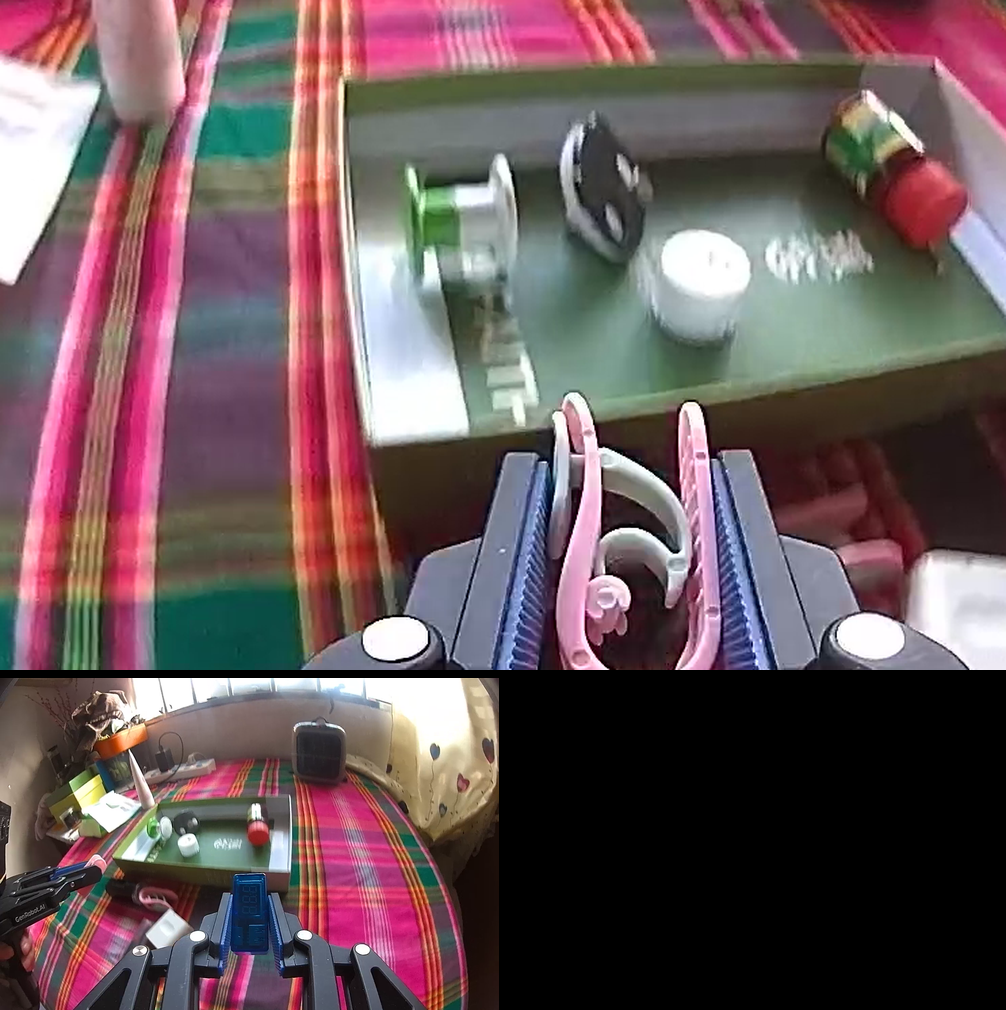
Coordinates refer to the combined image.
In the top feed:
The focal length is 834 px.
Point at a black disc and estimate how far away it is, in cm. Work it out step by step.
Position in the image: (604, 189)
Edge pixels: (564, 141), (639, 247)
Size in pixels = √((639 - 564)² + (247 - 141)²) = 130 px
Real size ≈ 4.2 cm
Distance = focal length × real size / size in pixels = 834 × 4.2 / 130 = 26.9 cm
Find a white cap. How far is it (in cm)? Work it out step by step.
Position in the image: (702, 282)
Edge pixels: (680, 342), (715, 231)
Size in pixels = √((715 - 680)² + (342 - 231)²) = 116 px
Real size ≈ 3.5 cm
Distance = focal length × real size / size in pixels = 834 × 3.5 / 116 = 25.2 cm
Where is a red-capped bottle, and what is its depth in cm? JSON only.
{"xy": [896, 169], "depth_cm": 28.5}
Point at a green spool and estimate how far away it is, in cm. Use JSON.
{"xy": [462, 210], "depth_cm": 23.8}
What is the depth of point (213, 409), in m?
0.207
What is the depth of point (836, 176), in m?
0.318
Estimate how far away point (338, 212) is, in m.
0.268
